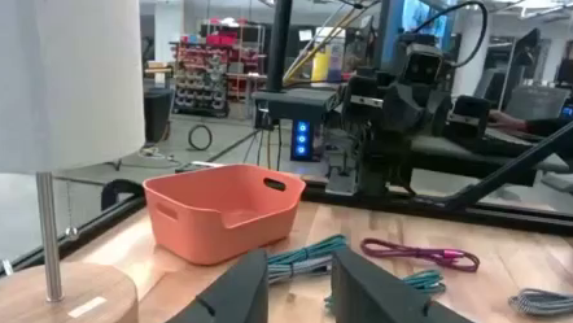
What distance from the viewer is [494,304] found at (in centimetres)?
37.9

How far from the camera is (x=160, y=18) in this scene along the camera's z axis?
166.40 inches

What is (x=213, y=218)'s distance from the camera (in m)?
0.40

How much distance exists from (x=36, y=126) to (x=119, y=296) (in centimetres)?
13.7

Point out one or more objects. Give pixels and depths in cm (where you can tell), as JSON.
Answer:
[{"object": "orange bin", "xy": [226, 210]}, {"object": "lamp", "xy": [25, 108], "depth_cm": 23.6}, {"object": "magenta cable", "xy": [421, 254]}, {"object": "teal cable", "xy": [305, 258]}]

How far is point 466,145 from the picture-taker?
73.3 cm

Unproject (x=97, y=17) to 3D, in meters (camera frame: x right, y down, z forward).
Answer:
(-0.118, -0.090, 0.261)

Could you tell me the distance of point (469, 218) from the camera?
55.7 cm

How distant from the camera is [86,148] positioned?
262 mm

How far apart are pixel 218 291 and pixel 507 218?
1.835ft

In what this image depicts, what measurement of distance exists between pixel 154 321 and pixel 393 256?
0.819 feet

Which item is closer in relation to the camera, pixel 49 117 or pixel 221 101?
pixel 49 117

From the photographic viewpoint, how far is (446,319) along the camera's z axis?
67mm

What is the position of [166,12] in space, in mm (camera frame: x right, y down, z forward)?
(-1198, -1476, 4203)

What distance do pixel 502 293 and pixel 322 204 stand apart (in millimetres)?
253

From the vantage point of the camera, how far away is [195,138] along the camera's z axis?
139.21 inches

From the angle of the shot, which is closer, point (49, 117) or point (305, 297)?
point (49, 117)

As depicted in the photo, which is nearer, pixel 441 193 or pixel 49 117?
pixel 49 117
